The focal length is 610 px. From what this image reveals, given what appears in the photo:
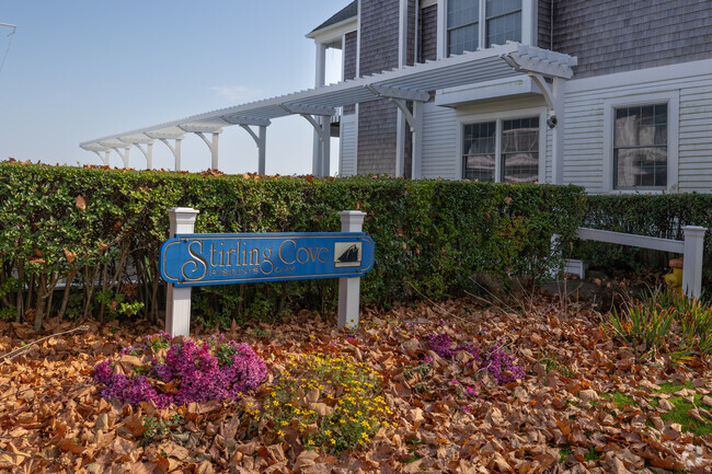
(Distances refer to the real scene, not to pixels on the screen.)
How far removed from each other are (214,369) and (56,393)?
108 centimetres

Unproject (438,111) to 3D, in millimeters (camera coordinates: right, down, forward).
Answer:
(2047, -3118, 15195)

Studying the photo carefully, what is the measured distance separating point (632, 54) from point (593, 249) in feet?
13.2

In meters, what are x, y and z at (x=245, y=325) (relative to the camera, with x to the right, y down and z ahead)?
(-1.14, 0.92, 6.36)

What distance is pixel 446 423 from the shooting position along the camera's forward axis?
3842 mm

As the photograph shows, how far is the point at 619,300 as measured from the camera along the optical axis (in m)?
8.09

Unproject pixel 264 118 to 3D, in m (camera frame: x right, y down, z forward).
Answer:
(-2.97, -3.84, 19.94)

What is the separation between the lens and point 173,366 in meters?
3.95

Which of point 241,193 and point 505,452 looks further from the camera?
point 241,193

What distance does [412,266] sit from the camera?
730 centimetres

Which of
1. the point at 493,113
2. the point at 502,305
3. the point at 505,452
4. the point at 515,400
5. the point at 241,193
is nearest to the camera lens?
the point at 505,452

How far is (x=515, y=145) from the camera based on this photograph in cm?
1345

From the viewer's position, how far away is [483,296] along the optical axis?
7941 mm

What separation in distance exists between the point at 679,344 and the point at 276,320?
3.90 meters

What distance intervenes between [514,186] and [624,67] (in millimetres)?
5239

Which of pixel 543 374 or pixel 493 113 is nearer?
pixel 543 374

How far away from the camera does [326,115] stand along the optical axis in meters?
17.6

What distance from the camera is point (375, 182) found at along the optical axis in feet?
22.6

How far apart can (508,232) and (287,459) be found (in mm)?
5499

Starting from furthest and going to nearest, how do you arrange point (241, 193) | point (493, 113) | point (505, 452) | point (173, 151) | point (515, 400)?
point (173, 151) > point (493, 113) > point (241, 193) > point (515, 400) > point (505, 452)

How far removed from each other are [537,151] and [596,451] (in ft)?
33.3

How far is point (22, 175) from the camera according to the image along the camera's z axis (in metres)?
5.28

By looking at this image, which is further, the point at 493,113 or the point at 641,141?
the point at 493,113
